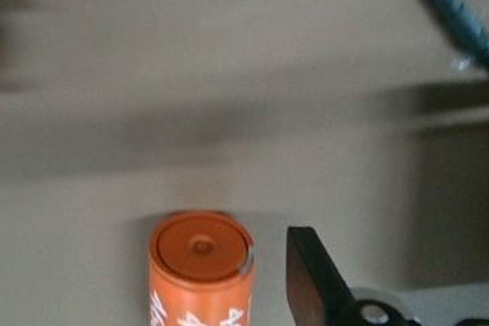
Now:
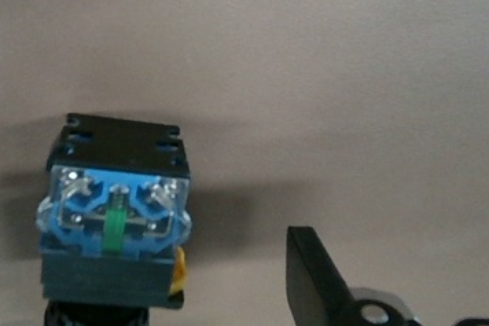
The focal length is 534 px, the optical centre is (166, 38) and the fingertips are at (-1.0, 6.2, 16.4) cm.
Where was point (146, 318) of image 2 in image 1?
out of view
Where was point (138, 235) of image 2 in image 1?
out of view
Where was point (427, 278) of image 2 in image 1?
[211, 50]
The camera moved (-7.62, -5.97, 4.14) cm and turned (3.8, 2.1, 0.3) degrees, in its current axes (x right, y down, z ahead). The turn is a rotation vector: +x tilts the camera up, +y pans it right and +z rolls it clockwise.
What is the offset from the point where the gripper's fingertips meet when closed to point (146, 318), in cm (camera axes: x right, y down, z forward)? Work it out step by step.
Same point in image 1: out of view, so can't triangulate
Depth by eye ≈ 14.5 cm
Right of the camera = (x − centre x) × depth ÷ focal length = (146 − 166) × 14.5 ÷ 534 = -0.5 cm
Down from the camera = (y − centre y) × depth ÷ focal length = (318 − 38) × 14.5 ÷ 534 = 7.6 cm
Offset = (right, down, depth) − fingertips = (-0.5, 7.6, 14.5) − (-1.0, 6.2, 16.4) = (0.5, 1.4, -1.9) cm
Between the fingers? maybe
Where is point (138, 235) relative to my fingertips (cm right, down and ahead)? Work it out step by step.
Same point in image 1: out of view, so can't triangulate
Depth by eye ≈ 12.9 cm
Right of the camera = (x − centre x) × depth ÷ focal length = (138 − 166) × 12.9 ÷ 534 = -0.7 cm
Down from the camera = (y − centre y) × depth ÷ focal length = (235 − 38) × 12.9 ÷ 534 = 4.8 cm
Offset = (right, down, depth) − fingertips = (-0.7, 4.8, 12.9) − (-1.0, 6.2, 16.4) = (0.3, -1.4, -3.5) cm
Between the fingers? maybe
